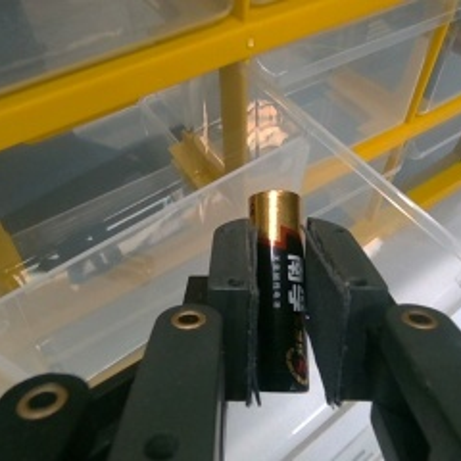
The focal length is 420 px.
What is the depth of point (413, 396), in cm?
5.8
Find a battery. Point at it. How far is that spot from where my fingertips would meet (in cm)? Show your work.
Where the fingertips would meet: pixel (272, 254), depth: about 11.2 cm
Battery: pixel (271, 204), depth: about 9.7 cm
Ahead = object depth - fingertip depth = 9.7 - 11.2 = -1.5 cm
Right of the fingertips: about -0.2 cm
Down from the fingertips: about -1.3 cm
Straight-line distance = sqrt(ahead^2 + right^2 + down^2) = sqrt((-1.5)^2 + (-0.2)^2 + (-1.3)^2) = 2.0 cm
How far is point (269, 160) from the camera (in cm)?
13.2
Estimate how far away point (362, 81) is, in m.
0.196
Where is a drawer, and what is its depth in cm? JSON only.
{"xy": [31, 319], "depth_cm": 11.2}
